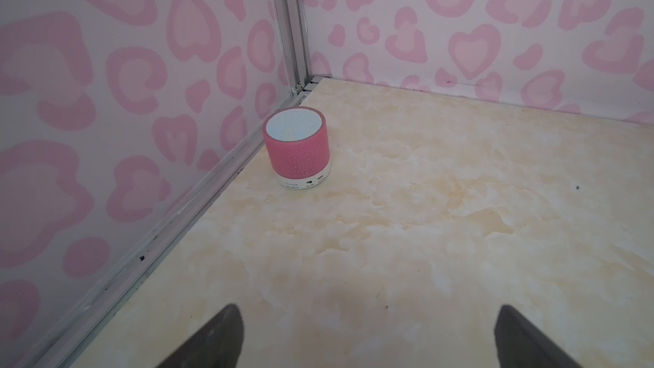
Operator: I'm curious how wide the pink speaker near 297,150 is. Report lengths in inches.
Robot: ~2.3in
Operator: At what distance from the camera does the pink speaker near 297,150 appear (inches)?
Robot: ~9.6in
